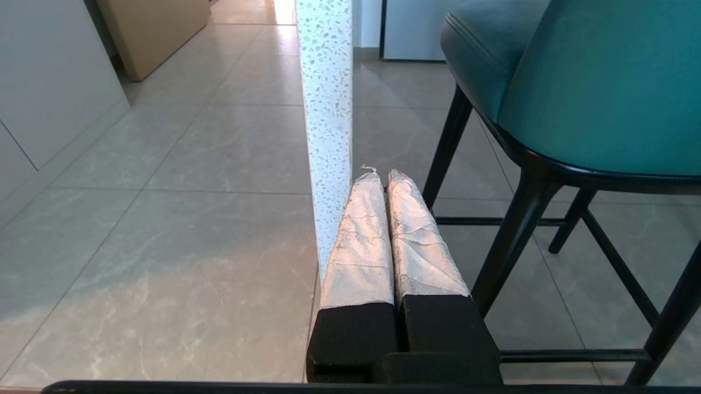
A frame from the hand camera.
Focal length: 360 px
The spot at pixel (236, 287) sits 87.3 centimeters from the camera.
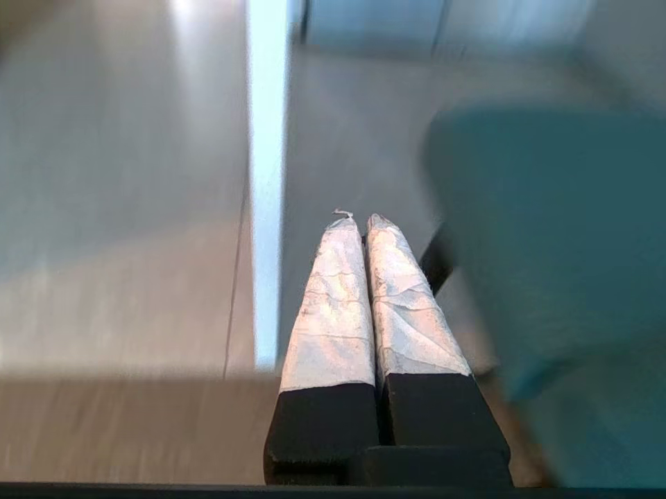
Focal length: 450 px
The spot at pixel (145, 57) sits 184.1 centimeters from the camera.
